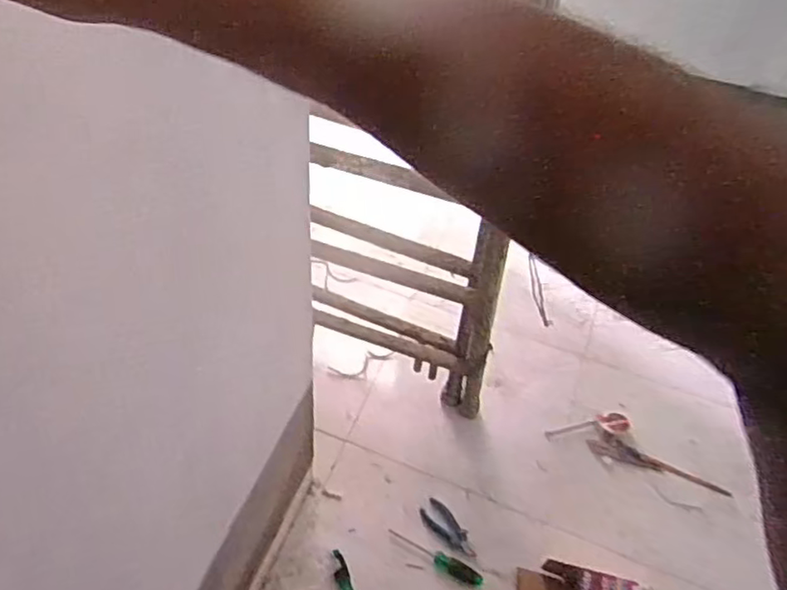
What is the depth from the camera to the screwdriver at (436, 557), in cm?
163.5
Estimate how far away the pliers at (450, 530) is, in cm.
173.9
